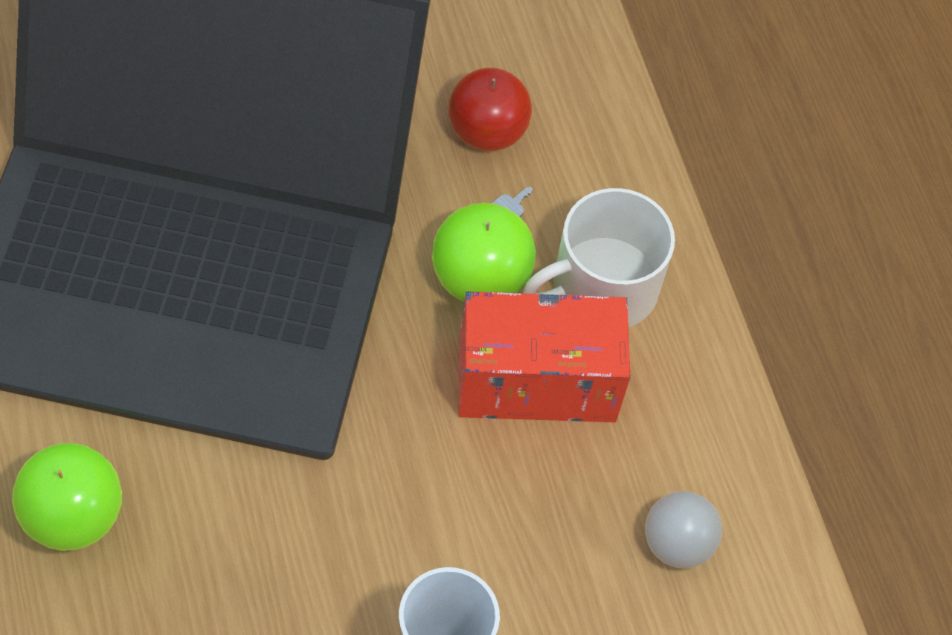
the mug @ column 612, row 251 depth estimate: 1.52 metres
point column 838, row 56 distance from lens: 2.78 metres
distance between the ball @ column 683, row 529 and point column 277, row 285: 0.38 metres
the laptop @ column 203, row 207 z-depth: 1.50 metres
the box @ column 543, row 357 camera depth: 1.38 metres
